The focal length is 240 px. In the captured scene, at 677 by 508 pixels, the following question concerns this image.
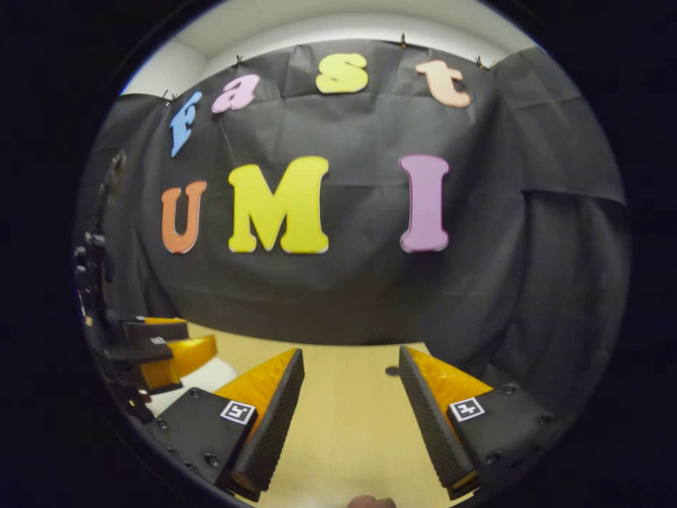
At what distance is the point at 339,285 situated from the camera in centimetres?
70.9

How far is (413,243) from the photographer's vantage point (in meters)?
0.680

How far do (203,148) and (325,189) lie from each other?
58.6cm

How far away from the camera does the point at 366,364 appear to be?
661 mm

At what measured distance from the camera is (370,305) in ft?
2.397

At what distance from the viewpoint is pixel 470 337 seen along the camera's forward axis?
73.4 centimetres

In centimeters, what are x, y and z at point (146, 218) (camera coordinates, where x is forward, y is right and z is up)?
(82.2, -87.7, 20.9)

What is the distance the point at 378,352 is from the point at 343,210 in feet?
1.739

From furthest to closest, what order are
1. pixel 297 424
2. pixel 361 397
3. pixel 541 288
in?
pixel 541 288 > pixel 361 397 > pixel 297 424

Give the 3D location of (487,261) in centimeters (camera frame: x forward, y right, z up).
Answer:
(71.5, 51.3, -1.9)

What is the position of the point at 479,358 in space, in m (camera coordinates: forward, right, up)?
(0.767, 0.574, -0.468)

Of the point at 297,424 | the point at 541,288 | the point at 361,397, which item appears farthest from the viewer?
the point at 541,288

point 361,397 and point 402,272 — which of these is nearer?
point 361,397

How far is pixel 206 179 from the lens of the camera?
77.4cm

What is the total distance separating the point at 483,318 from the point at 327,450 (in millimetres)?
705

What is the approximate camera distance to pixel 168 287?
2.760 feet

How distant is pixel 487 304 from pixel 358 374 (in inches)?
20.40

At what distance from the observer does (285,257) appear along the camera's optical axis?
0.735 meters

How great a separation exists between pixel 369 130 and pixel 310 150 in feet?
0.665

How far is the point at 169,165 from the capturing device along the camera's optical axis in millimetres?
796

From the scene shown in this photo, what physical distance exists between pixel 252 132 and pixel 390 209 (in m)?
0.591

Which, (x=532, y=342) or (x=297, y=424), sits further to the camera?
(x=532, y=342)

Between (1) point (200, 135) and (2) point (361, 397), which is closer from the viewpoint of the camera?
(2) point (361, 397)
